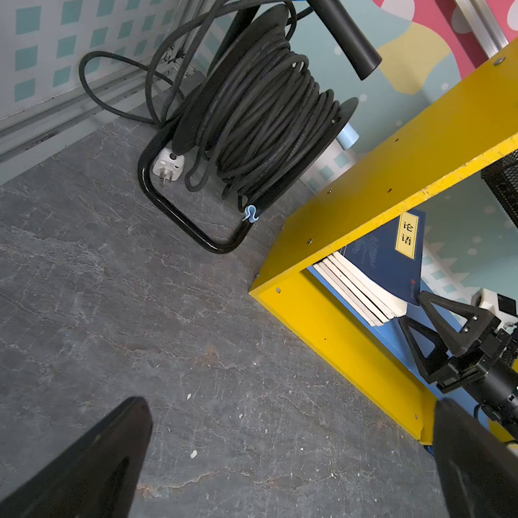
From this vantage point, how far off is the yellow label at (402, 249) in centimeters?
42.7
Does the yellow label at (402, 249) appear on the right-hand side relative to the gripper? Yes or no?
Yes.
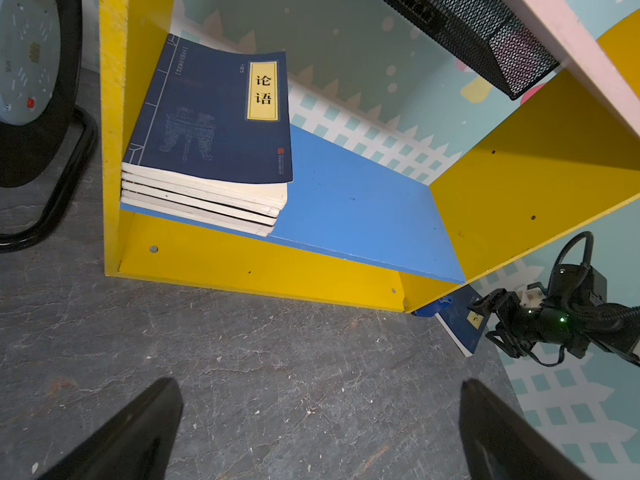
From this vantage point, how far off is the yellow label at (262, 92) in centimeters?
30.0
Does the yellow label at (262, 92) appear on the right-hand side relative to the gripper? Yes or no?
No.
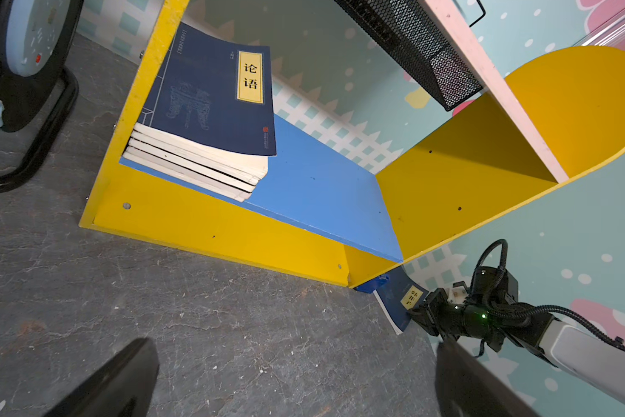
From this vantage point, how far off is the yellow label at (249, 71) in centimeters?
35.7
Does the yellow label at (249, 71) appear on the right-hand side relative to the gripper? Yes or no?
No.
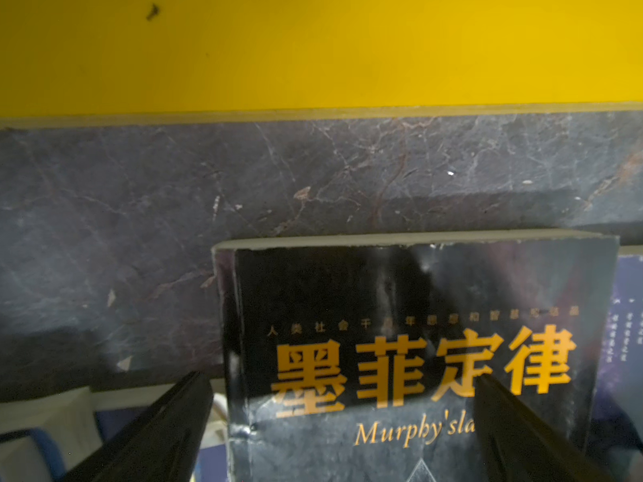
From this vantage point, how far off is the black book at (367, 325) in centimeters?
9.3
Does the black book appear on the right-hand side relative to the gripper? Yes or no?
Yes.
